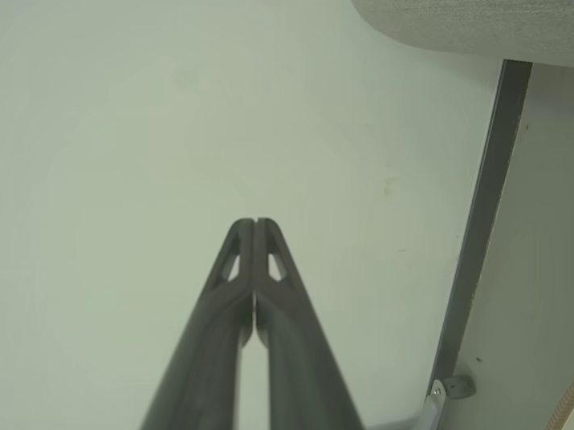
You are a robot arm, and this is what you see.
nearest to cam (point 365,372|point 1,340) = point 1,340
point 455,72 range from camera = 59.6 centimetres
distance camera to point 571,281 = 57.2 centimetres
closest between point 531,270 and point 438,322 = point 531,270
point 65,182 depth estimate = 57.0 centimetres
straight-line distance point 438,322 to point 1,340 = 84.2 centimetres
